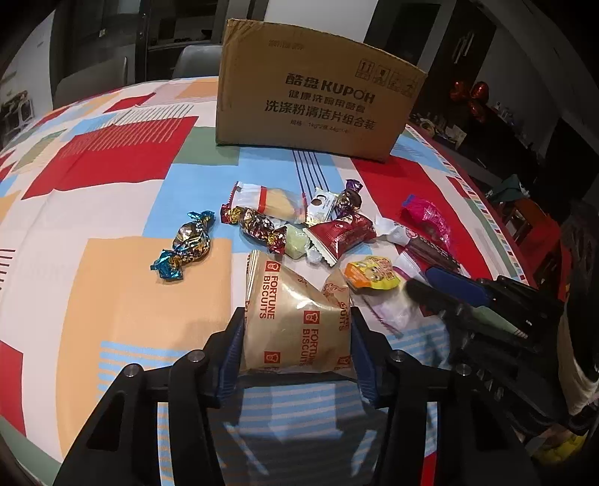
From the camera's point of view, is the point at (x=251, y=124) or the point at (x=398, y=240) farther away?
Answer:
The point at (x=251, y=124)
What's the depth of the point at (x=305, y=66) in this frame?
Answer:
17.2 centimetres
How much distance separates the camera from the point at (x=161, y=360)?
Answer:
10.3 centimetres
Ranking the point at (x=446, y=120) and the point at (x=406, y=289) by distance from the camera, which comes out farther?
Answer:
The point at (x=446, y=120)
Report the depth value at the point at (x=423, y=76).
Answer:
18.1 centimetres
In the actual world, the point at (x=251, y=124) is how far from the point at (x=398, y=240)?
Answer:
19.5 centimetres
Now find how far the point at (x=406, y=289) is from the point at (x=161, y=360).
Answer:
16.4 centimetres
